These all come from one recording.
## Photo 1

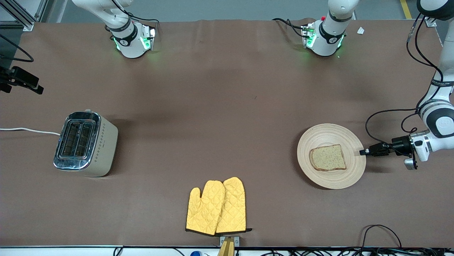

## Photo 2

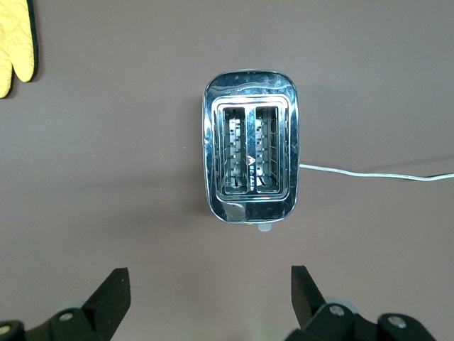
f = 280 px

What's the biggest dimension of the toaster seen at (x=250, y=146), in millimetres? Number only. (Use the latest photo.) 248
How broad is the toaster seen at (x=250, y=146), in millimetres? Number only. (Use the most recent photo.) 155
